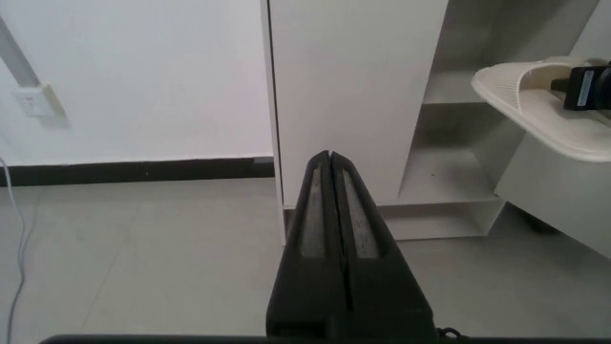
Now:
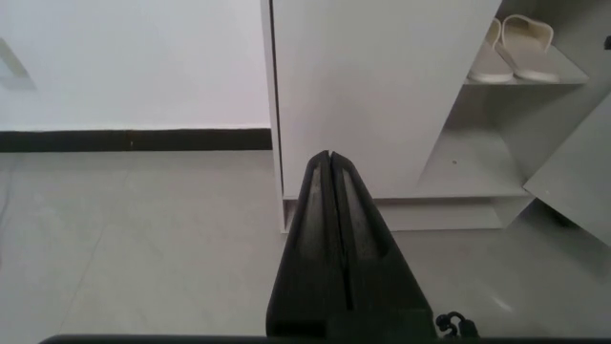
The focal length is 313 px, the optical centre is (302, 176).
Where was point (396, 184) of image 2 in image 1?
[381, 192]
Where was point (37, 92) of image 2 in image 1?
[70, 130]
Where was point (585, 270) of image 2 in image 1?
[562, 268]
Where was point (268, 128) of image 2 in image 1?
[269, 154]
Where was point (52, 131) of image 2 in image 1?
[78, 164]
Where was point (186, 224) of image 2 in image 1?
[196, 241]
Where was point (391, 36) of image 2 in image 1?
[362, 65]
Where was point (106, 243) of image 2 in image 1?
[123, 260]
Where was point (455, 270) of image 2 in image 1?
[443, 273]
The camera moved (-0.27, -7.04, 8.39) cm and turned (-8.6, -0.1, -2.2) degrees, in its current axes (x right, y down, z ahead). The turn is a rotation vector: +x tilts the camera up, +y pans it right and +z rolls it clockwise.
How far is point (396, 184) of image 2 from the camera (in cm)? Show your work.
In image 1: (381, 192)
Lens distortion: small
With the camera's turn undone = (381, 192) rotated by (8.6, 0.1, 2.2) degrees = (382, 148)
Parallax in y = 148 - 184 = -36 px
Pixels from centre = 148 - 176 = -28 px
Depth = (focal length * move down - pixels from centre * move ahead) / parallax = (313 * (-7.04) - (-28) * 8.39) / (-36) = (-2203.52 - (-234.92)) / (-36) = -1968.6 / (-36) = 54.7 cm
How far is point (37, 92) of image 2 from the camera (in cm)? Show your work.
In image 1: (70, 130)
Lens distortion: small
With the camera's turn undone = (70, 130) rotated by (8.6, 0.1, 2.2) degrees = (65, 71)
Parallax in x = 65 - 37 = 28 px
Pixels from centre = 65 - 302 = -237 px
Depth = (focal length * move right - pixels from centre * move ahead) / parallax = (313 * (-0.27) - (-237) * 8.39) / 28 = (-84.51 - (-1988.43)) / 28 = 1903.92 / 28 = 68.0 cm
